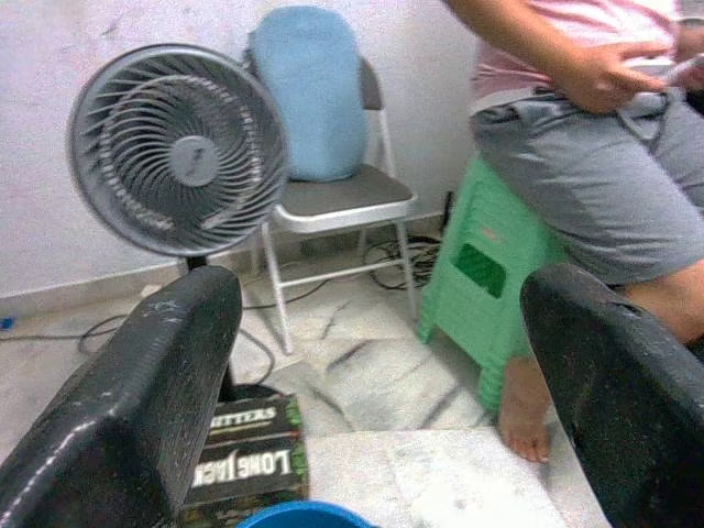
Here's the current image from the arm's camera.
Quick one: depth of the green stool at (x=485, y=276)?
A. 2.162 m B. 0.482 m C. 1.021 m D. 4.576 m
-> C. 1.021 m
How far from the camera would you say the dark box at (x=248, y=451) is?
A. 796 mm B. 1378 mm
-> A. 796 mm
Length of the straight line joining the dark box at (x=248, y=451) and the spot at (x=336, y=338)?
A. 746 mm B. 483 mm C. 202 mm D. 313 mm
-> B. 483 mm
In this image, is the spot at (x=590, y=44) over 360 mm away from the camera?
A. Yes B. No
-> A. Yes
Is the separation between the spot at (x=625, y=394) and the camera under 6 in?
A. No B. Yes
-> B. Yes
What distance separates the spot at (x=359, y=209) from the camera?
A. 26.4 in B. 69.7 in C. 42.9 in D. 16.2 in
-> C. 42.9 in
